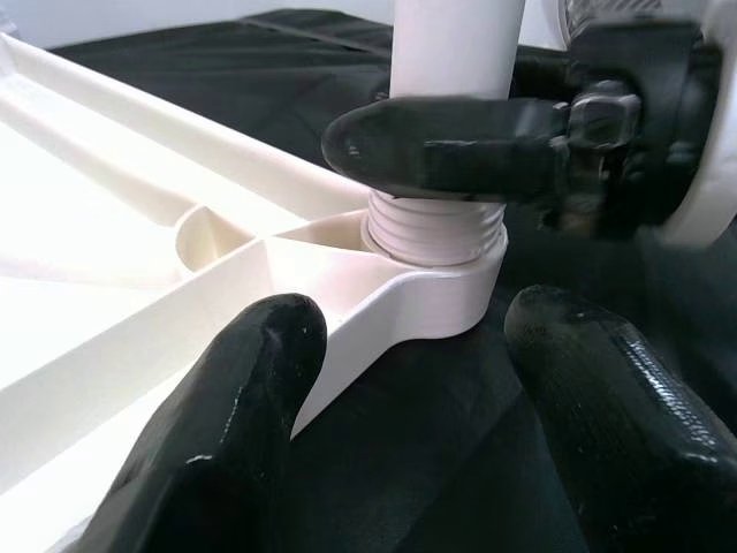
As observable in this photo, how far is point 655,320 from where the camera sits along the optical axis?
19.3 centimetres

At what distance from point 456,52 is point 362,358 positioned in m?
0.102

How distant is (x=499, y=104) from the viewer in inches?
4.47

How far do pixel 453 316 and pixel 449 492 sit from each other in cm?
6.2

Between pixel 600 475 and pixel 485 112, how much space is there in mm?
83

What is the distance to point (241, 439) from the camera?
0.199 ft

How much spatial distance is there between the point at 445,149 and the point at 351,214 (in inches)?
2.73

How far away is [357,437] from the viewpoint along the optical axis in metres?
0.153

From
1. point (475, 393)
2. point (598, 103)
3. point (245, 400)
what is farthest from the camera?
point (475, 393)

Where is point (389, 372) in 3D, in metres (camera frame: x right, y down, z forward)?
(0.006, 0.035, 0.172)

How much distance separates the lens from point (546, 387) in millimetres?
80

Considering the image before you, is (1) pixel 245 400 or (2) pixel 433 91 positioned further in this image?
(2) pixel 433 91

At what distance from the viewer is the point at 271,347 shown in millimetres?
73

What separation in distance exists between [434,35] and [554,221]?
0.201 ft

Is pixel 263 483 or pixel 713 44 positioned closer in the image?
pixel 263 483

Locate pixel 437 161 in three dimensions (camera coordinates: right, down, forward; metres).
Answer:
(0.016, -0.028, 0.116)

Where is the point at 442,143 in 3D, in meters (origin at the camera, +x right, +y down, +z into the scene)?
(0.017, -0.032, 0.114)

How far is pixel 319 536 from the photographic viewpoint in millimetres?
130

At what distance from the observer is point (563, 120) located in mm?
111

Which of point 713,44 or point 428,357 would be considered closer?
point 713,44

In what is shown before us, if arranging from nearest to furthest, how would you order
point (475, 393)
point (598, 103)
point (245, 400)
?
point (245, 400) < point (598, 103) < point (475, 393)

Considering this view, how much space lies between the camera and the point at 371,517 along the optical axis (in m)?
0.134

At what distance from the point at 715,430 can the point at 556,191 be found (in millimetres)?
73
